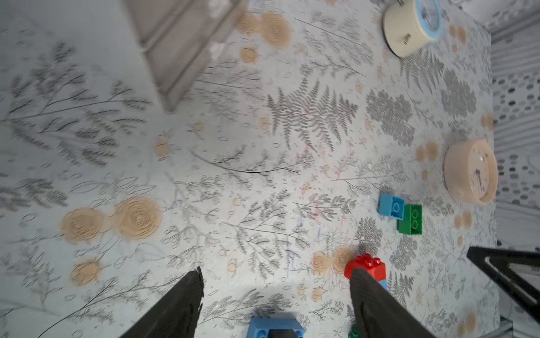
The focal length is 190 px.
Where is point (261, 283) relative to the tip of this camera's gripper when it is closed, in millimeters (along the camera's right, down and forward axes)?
(-14, 78, 134)

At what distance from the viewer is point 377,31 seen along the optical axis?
33.2 cm

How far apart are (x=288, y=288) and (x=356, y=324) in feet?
0.44

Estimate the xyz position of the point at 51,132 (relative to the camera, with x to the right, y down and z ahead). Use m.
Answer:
(-0.188, -0.030, 0.161)

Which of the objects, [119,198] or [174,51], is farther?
[119,198]

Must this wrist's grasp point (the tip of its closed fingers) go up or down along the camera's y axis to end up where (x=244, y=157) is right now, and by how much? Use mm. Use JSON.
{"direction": "up", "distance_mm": 64}

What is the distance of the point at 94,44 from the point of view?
174 millimetres

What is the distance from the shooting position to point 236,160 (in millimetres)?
223

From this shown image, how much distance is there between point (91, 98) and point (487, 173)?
0.67 m

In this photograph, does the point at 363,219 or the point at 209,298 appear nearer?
the point at 209,298

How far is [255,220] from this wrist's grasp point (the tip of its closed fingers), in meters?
0.14

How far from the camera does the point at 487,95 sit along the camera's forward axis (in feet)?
1.64

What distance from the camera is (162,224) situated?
191mm

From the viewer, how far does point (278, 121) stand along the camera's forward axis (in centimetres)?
24.8

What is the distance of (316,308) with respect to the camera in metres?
0.26

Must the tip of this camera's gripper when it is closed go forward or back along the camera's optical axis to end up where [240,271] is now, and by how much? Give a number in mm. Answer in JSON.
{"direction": "forward", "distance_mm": 124}

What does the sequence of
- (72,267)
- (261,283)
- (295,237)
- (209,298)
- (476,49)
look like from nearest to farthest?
(72,267) → (209,298) → (261,283) → (295,237) → (476,49)

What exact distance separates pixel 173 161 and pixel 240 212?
0.09 meters

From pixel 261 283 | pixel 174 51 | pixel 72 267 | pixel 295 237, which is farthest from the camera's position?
pixel 295 237

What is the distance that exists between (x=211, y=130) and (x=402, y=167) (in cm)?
33.2

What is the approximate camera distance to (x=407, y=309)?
0.33 metres

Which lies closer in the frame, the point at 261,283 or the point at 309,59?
the point at 261,283

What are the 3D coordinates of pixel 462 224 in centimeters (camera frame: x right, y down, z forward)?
(41.5, 11.0, 41.6)

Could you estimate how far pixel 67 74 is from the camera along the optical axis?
0.546 feet

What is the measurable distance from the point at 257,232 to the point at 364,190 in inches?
7.21

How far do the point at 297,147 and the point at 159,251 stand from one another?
191 millimetres

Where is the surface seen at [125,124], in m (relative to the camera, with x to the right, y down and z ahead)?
(-0.141, -0.041, 0.182)
